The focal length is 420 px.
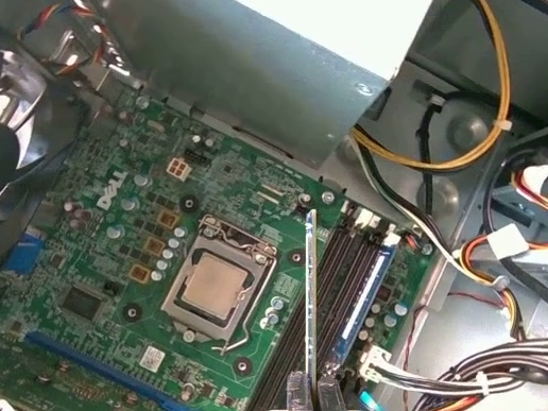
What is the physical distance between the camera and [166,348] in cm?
25.6

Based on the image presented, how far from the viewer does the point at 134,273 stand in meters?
0.254

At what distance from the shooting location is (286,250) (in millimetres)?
267

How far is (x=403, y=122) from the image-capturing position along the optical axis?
29.1 cm

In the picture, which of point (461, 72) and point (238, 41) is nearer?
point (238, 41)

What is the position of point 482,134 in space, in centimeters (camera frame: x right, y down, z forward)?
(14.8, -5.0, 29.4)

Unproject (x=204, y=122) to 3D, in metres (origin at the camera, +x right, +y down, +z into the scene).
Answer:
(-0.046, -0.055, 0.283)

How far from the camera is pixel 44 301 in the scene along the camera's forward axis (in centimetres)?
25.5

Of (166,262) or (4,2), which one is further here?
(166,262)

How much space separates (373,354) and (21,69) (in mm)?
224

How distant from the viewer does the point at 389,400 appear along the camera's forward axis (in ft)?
0.881

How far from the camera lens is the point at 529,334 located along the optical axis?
0.735ft

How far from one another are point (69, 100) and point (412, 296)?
0.738ft

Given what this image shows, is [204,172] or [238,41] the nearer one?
[238,41]

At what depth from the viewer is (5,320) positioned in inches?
9.94

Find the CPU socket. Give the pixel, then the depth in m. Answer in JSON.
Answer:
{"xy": [216, 285], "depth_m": 0.256}

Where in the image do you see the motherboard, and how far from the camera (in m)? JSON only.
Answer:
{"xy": [108, 241], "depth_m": 0.261}

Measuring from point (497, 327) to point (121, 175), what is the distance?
27.3 centimetres

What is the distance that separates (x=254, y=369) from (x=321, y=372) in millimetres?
42
